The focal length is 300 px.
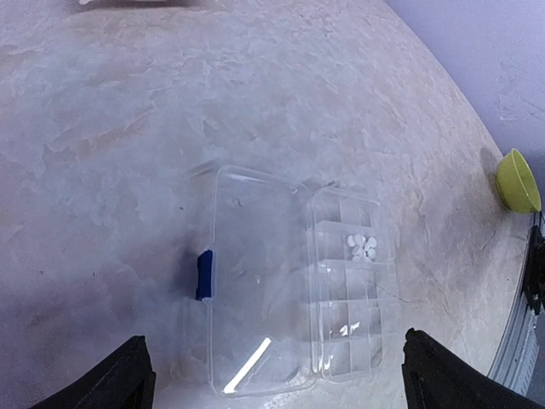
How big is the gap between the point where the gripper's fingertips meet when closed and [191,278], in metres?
0.081

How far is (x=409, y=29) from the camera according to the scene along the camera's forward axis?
499 mm

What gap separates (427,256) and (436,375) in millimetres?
206

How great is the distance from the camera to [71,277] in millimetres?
131

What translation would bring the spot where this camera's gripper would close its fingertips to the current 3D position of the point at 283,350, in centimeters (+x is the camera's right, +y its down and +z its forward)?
(0.5, 3.6, 7.1)

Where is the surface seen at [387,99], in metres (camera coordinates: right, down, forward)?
(0.136, -0.125, 0.325)

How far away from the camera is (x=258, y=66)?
248 mm

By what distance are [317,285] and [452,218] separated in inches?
8.03

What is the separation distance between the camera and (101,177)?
0.157 meters

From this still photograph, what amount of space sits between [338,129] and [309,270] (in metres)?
0.134

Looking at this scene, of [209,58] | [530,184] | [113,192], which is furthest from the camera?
[530,184]

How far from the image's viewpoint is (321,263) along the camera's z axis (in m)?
0.200

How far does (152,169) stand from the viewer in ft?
0.568

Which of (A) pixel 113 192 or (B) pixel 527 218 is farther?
(B) pixel 527 218

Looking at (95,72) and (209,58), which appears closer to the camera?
(95,72)

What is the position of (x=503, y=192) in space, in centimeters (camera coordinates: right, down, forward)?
(36.2, -2.0, 37.7)

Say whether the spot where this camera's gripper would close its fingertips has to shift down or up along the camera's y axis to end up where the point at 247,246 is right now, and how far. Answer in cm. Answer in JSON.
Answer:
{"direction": "up", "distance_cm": 2.5}

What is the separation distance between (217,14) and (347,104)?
16.0cm

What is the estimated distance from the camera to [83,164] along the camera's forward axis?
0.154 metres

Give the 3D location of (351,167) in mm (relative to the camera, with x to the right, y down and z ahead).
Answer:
(66, -32, 248)

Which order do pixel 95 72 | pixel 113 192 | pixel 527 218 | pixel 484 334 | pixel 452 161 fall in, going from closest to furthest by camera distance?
pixel 113 192 < pixel 95 72 < pixel 484 334 < pixel 452 161 < pixel 527 218

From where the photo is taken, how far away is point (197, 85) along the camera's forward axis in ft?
0.694

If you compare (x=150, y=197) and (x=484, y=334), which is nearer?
(x=150, y=197)

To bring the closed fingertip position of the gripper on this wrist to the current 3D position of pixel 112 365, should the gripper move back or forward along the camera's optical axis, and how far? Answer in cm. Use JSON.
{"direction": "back", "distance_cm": 2.4}

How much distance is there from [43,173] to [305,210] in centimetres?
17.4

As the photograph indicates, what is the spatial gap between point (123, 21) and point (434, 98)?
0.425m

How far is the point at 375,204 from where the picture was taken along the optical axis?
244 millimetres
